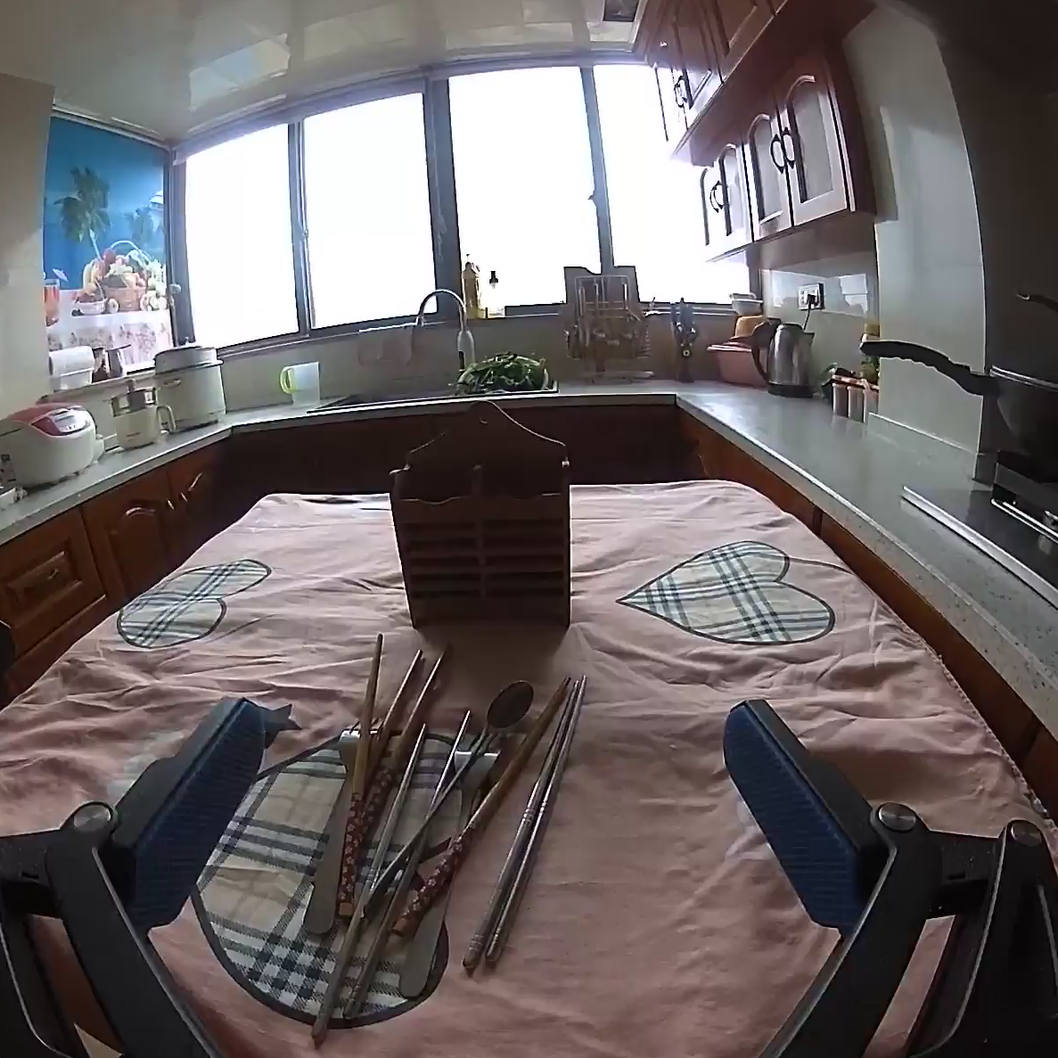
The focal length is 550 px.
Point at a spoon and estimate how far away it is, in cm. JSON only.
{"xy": [507, 708], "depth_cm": 36.6}
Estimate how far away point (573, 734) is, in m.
0.34
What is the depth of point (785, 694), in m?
0.33
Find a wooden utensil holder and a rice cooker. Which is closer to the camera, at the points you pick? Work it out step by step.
Wooden utensil holder: at (482, 495), depth ~ 44.3 cm
Rice cooker: at (185, 373), depth ~ 167.5 cm
Compare the depths: 44.3 < 167.5
Closer to the camera: wooden utensil holder
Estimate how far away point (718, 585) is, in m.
0.50
